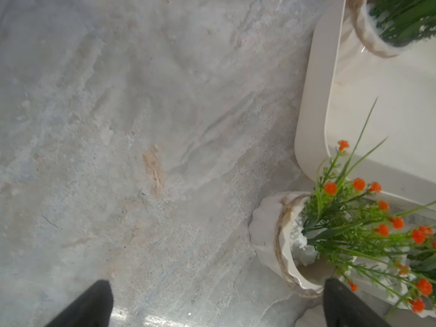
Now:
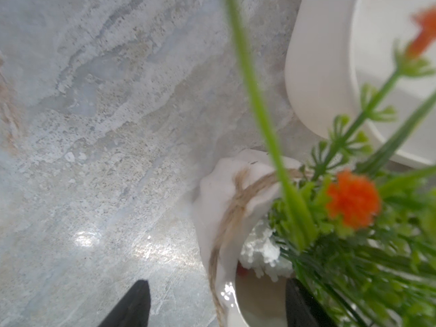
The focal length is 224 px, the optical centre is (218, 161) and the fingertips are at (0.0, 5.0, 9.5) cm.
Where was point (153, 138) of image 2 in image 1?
[226, 187]
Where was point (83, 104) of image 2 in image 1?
[192, 170]
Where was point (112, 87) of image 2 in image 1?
[207, 160]
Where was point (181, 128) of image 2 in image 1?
[241, 181]
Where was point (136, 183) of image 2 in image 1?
[217, 213]
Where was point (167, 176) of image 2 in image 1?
[233, 209]
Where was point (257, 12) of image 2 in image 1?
[277, 122]
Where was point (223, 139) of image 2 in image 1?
[263, 187]
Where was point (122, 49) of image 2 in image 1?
[212, 142]
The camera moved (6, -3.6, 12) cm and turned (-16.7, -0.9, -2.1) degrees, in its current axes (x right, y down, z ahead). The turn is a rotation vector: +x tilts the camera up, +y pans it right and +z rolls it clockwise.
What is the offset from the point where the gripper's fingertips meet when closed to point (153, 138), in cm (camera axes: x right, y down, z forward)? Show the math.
In image 1: (226, 187)
Lens distortion: small
Without the rotation = (226, 187) rotated by (16.7, 0.9, 2.1) degrees = (230, 122)
Disparity in x = 230 - 153 = 77 px
Pixels from centre = 230 - 218 = 12 px
Depth = (focal length * move right - pixels from centre * move ahead) / disparity = (224 * 6 - 12 * 12) / 77 = (1344 - 144) / 77 = 1200 / 77 = 15.6 cm
Right of the camera = (x - centre x) * depth / focal length = (153 - 218) * 15.6 / 224 = -4.5 cm
Down from the camera = (y - centre y) * depth / focal length = (138 - 161) * 15.6 / 224 = -1.6 cm
Offset = (right, down, depth) - fingertips = (-4.5, -1.6, 15.6) - (0.0, 5.0, 9.5) = (-4.5, -6.6, 6.1) cm
If I closed now, would that point be between the fingertips? no
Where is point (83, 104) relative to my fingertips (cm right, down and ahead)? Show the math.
In image 1: (192, 170)
Lens distortion: small
Without the rotation = (192, 170) rotated by (16.7, 0.9, 2.1) degrees = (196, 103)
Disparity in x = 196 - 83 = 113 px
Pixels from centre = 196 - 218 = -22 px
Depth = (focal length * move right - pixels from centre * move ahead) / disparity = (224 * 6 - (-22) * 12) / 113 = (1344 - (-264)) / 113 = 1608 / 113 = 14.2 cm
Right of the camera ~ -8.5 cm
Down from the camera ~ -3.4 cm
Offset = (right, down, depth) - fingertips = (-8.5, -3.4, 14.2) - (0.0, 5.0, 9.5) = (-8.5, -8.4, 4.7) cm
If I closed now, would that point be between the fingertips? no
